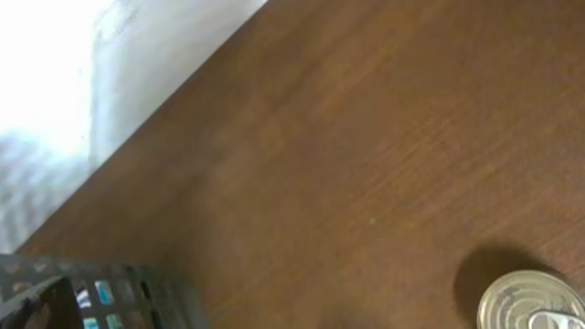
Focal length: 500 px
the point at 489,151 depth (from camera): 38.7 cm
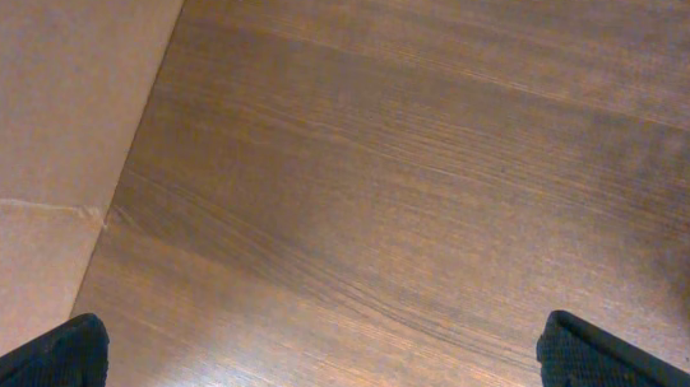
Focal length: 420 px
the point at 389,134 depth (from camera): 45.2 cm
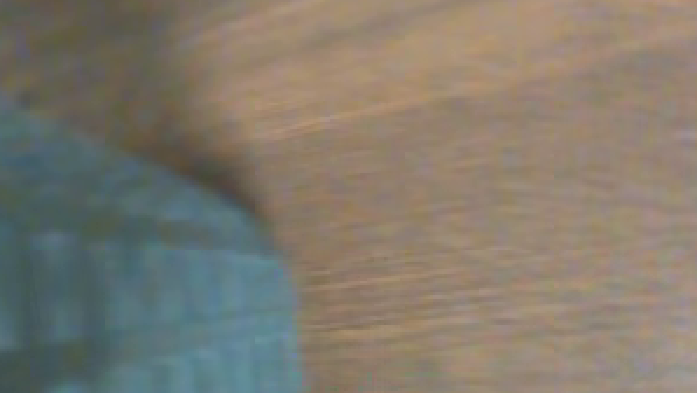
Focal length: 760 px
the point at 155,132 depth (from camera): 37.5 cm
